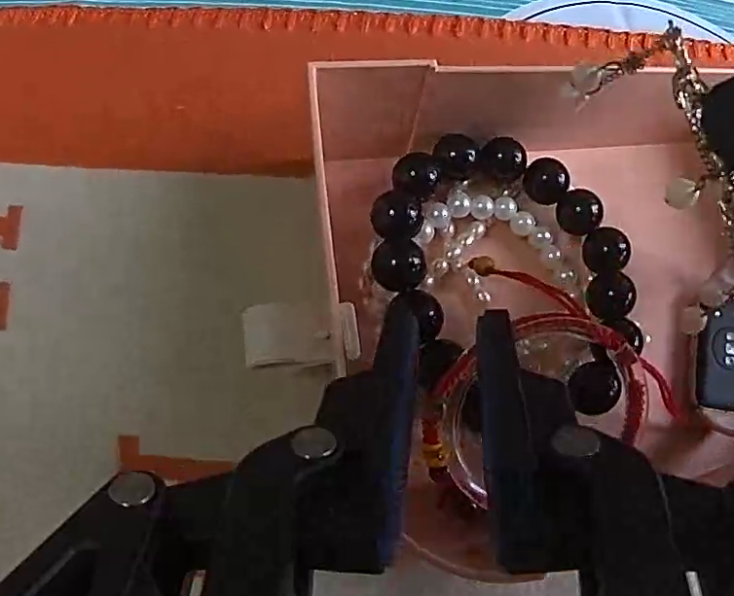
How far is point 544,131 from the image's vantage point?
0.189 meters

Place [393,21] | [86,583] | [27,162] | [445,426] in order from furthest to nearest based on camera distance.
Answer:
[393,21]
[27,162]
[445,426]
[86,583]

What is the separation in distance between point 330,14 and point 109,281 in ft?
0.434

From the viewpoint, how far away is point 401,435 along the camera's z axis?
0.306 ft

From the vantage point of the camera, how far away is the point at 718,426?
169 millimetres

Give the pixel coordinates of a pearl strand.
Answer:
(485, 213)

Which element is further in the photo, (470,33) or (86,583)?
(470,33)

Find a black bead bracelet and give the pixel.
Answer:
[466,160]

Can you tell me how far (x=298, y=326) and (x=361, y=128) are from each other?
0.067 meters

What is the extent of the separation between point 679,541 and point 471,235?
0.125 meters

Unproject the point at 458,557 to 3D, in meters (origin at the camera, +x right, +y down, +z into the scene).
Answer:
(0.017, 0.057, 0.121)

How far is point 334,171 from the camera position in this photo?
0.191m

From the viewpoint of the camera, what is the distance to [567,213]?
0.179m

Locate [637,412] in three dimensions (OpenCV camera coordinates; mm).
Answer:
(73, 35, 154)

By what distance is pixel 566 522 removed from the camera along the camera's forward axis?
0.077 metres

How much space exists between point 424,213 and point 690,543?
0.128 meters

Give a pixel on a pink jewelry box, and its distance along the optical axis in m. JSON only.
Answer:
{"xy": [370, 105], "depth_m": 0.167}

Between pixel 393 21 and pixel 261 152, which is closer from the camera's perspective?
pixel 261 152

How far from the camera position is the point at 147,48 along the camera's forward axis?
0.678 feet

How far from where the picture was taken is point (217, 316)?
0.178m
